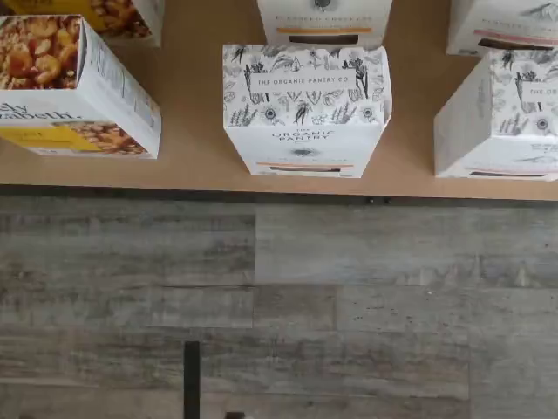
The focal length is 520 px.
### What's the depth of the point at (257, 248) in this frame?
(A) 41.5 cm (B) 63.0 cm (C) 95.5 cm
B

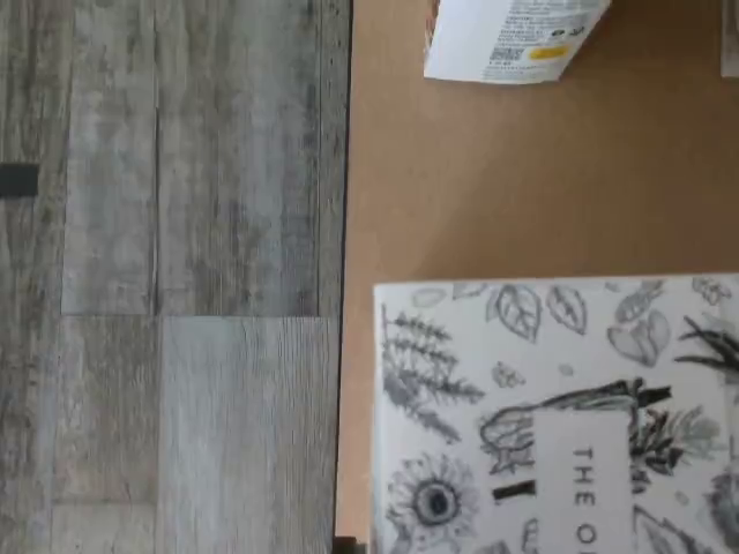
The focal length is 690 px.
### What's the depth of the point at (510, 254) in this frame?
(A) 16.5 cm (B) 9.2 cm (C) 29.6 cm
C

